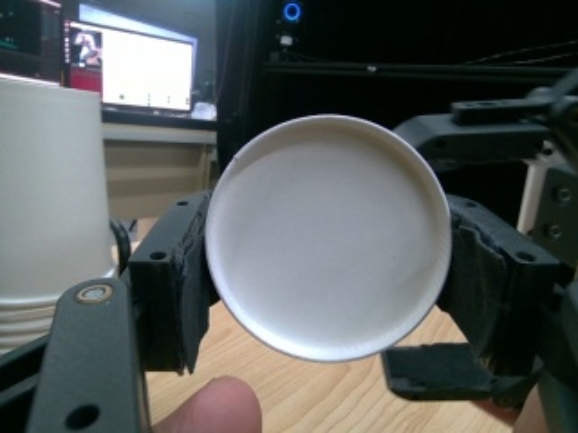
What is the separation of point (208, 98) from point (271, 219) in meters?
2.269

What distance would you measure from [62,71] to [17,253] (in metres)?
1.877

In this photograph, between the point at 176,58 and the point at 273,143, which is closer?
the point at 273,143

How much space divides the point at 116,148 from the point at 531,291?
5.657 ft

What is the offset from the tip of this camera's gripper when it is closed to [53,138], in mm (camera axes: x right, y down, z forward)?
(-106, -40, 47)

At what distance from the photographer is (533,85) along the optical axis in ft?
3.188

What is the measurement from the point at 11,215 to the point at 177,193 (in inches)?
70.50

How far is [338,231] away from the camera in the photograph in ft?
0.321

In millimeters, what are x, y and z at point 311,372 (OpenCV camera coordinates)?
(18, 128, 322)

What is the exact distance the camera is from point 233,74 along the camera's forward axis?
1.548 m

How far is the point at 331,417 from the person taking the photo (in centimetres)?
27.5

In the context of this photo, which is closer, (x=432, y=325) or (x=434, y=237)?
(x=434, y=237)

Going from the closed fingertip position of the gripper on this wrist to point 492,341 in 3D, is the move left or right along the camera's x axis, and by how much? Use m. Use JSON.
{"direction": "right", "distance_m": 0.033}

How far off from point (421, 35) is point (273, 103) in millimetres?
613

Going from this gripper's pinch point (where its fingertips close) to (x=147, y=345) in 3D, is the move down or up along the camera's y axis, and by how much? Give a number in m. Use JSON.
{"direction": "down", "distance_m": 0.018}

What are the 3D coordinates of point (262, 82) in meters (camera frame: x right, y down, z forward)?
(-0.104, -0.531, 1.543)

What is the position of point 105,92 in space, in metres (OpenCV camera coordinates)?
(-0.874, -0.589, 1.843)

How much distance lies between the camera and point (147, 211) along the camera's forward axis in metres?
1.782

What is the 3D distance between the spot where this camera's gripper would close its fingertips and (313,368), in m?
0.245

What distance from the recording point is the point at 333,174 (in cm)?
9.9

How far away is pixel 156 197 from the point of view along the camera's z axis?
1.801 m

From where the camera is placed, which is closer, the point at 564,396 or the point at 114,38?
the point at 564,396

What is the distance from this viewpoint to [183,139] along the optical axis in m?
1.784

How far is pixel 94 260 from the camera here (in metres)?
0.185

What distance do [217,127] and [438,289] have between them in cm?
162.9

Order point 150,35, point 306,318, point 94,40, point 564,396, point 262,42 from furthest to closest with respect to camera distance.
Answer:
point 150,35
point 94,40
point 262,42
point 306,318
point 564,396

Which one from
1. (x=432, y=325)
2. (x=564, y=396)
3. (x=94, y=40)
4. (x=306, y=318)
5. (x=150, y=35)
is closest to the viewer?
(x=564, y=396)
